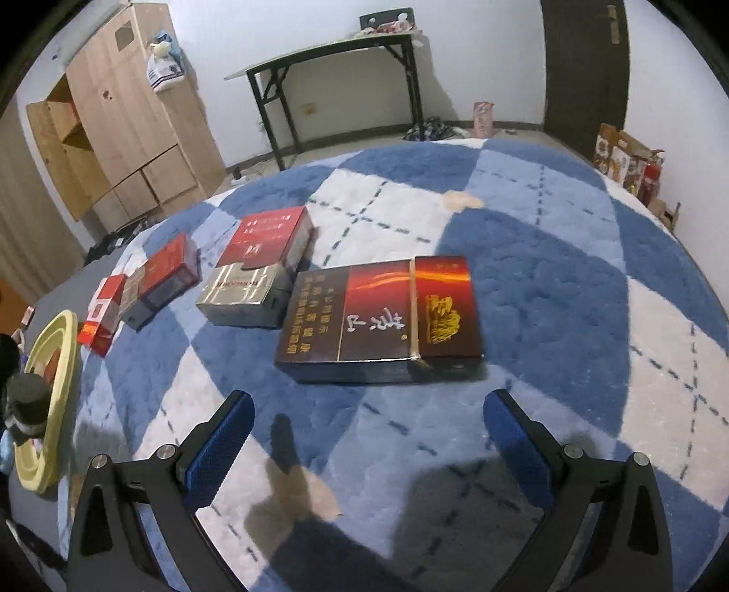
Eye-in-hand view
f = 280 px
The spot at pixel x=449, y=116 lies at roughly 161 centimetres from the camera.
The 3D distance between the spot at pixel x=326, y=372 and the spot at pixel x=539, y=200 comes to 23 centimetres.
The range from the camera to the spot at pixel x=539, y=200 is 21 centimetres.
